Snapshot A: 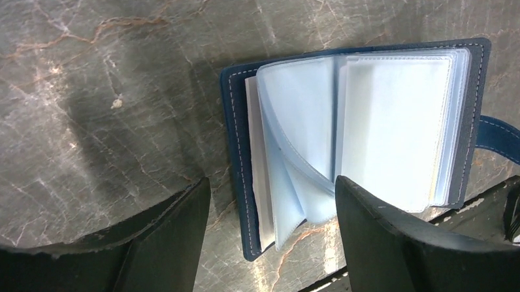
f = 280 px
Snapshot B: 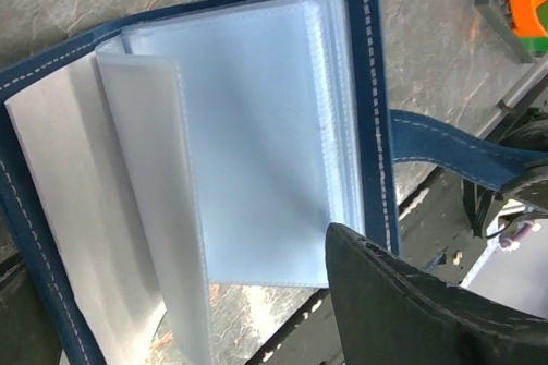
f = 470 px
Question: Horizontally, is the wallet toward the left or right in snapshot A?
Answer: right

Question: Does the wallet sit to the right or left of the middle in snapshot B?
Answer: left

